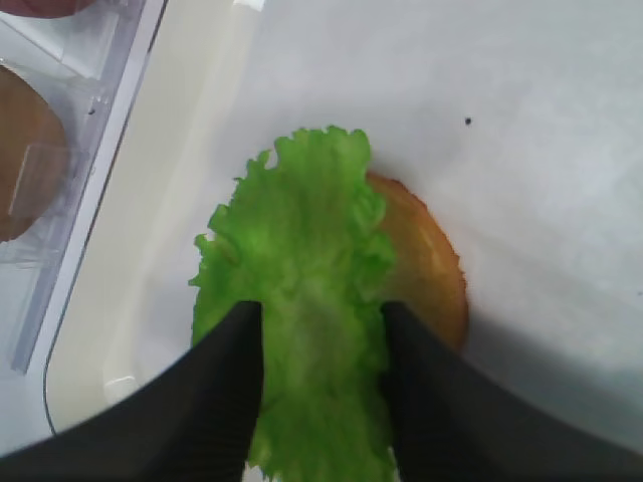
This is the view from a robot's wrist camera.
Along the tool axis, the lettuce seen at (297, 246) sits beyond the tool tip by 1.4 cm.
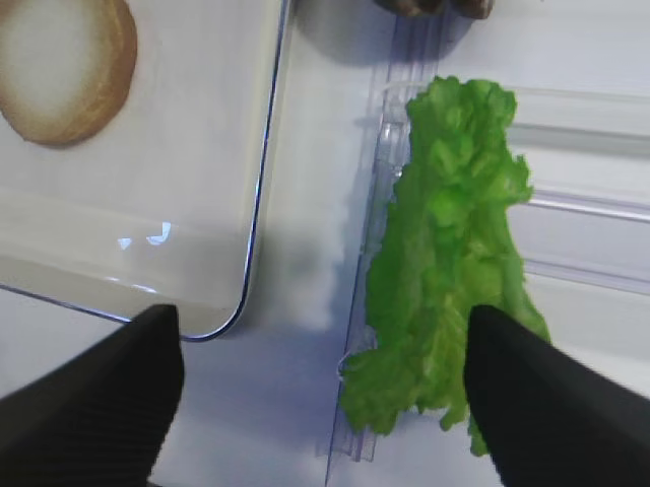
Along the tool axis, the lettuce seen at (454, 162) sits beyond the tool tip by 1.9 cm.
